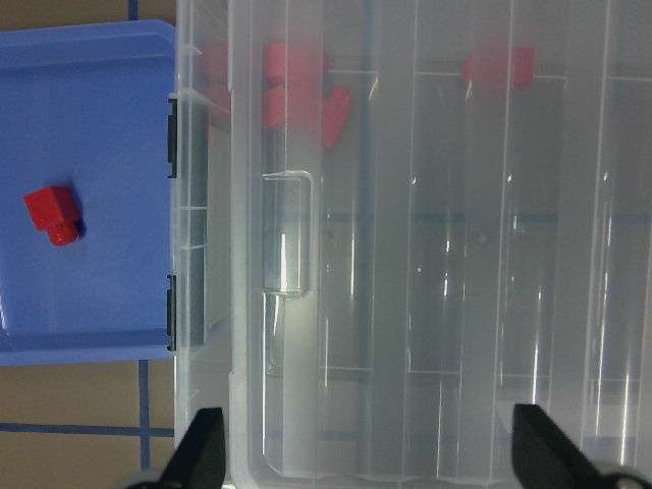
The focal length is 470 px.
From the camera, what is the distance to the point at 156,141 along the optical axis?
0.482 m

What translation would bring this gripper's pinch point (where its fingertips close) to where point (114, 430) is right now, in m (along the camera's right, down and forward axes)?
(-0.248, 0.146, 0.355)

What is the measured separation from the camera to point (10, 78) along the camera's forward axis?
1.577ft

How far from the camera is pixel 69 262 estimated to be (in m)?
0.498

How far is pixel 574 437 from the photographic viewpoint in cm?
31.4

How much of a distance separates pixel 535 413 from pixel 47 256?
51.1 centimetres

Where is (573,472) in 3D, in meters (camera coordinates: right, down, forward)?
(0.057, 0.054, 0.110)

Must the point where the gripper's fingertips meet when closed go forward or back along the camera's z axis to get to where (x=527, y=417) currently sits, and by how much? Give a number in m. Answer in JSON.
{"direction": "back", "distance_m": 0.024}

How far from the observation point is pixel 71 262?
497 mm

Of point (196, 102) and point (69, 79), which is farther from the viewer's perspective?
point (69, 79)

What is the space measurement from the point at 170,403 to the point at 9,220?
259 millimetres

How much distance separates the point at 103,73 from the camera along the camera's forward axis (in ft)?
1.565

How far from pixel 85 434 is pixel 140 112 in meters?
0.354

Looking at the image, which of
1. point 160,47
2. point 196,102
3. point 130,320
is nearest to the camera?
point 196,102

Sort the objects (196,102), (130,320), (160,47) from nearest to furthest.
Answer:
(196,102) < (160,47) < (130,320)

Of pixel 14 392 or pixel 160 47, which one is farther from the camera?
pixel 14 392

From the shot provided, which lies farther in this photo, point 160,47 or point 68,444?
point 68,444

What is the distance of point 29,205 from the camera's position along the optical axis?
1.552 feet

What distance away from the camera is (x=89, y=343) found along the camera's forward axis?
49.1 cm

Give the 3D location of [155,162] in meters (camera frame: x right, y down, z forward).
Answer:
(-0.180, -0.083, 0.484)

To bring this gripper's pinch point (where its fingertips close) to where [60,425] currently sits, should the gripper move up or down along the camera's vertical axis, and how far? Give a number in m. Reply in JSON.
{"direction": "down", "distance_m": 0.142}

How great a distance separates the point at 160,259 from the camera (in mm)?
493

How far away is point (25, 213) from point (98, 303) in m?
0.121

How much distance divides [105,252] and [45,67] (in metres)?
0.197

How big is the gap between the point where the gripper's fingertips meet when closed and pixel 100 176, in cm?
43.2

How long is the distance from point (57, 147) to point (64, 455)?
1.108ft

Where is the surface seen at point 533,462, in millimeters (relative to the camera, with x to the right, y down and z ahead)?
(57, 61, 131)
